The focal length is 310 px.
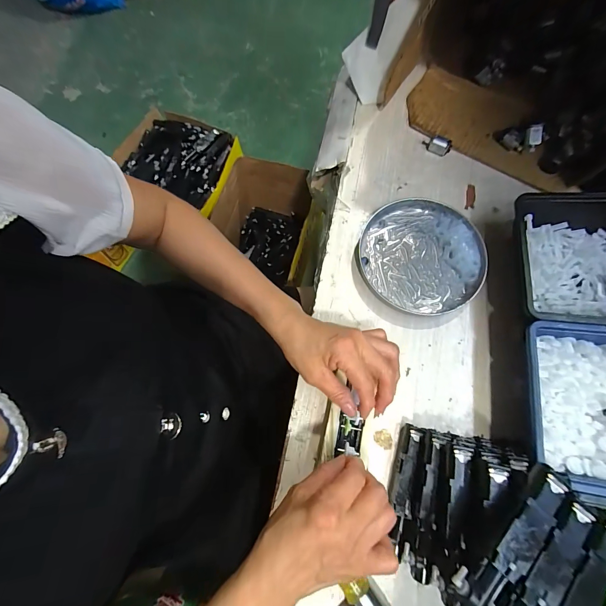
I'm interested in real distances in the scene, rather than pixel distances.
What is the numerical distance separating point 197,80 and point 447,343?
1638 mm

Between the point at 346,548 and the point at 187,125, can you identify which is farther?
the point at 187,125

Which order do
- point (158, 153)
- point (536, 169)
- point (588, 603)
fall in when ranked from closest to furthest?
1. point (588, 603)
2. point (536, 169)
3. point (158, 153)

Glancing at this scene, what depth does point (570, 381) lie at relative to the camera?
0.294m

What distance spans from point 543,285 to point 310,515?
0.335 metres

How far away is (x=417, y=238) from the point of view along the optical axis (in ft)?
1.278

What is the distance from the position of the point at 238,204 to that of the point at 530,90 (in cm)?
67.7

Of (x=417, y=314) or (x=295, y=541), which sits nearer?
(x=295, y=541)

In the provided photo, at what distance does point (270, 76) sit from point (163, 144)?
2.839ft

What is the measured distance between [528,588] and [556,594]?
0.059 ft

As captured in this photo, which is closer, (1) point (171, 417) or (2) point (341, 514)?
(2) point (341, 514)

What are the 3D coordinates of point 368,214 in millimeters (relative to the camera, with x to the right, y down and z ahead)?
(83, -114, 395)

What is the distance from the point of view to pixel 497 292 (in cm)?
36.4

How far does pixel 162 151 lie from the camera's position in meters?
0.755

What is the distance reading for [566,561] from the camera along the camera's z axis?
214mm

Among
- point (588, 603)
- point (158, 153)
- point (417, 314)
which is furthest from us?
point (158, 153)

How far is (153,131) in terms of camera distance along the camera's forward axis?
0.785m

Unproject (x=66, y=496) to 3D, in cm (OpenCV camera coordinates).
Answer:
(-14.0, 11.4, 18.2)

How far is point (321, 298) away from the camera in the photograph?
369mm

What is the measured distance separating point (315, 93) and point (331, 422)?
141.7 centimetres

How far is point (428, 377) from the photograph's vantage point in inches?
13.49

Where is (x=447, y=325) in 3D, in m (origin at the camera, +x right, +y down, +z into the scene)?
(0.167, 0.026, 0.356)

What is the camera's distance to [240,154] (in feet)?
2.472
